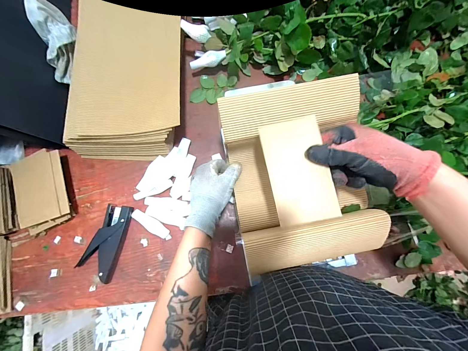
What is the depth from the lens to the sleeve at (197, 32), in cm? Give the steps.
Opposite edges: (181, 28), (211, 36)
Physical size parallel to the image plane ≈ 6.8 cm
Apparent size = sqrt((211 - 181)^2 + (36 - 28)^2) = 31 px
Focal length ≈ 220 px
Distance from the camera = focal length * physical size / apparent size = 220 * 6.8 / 31 = 48.3 cm
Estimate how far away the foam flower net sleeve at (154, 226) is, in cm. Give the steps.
Opposite edges: (131, 213), (171, 237)
Physical size parallel to the image plane ≈ 9.9 cm
Apparent size = sqrt((171 - 131)^2 + (237 - 213)^2) = 47 px
Distance from the camera = focal length * physical size / apparent size = 220 * 9.9 / 47 = 46.3 cm
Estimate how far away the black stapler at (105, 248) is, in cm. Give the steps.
Opposite edges: (133, 208), (98, 274)
Physical size parallel to the image plane ≈ 15.5 cm
Apparent size = sqrt((133 - 98)^2 + (274 - 208)^2) = 75 px
Distance from the camera = focal length * physical size / apparent size = 220 * 15.5 / 75 = 45.5 cm
